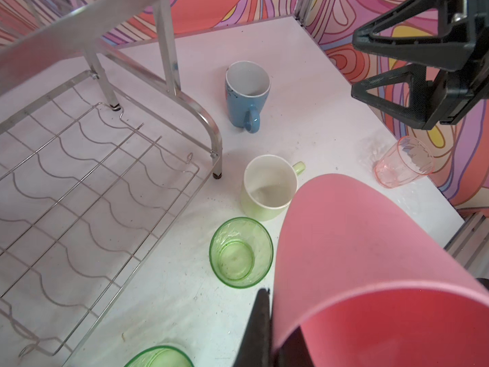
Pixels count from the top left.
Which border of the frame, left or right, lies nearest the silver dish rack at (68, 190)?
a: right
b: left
b

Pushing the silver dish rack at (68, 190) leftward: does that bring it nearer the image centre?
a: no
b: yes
a

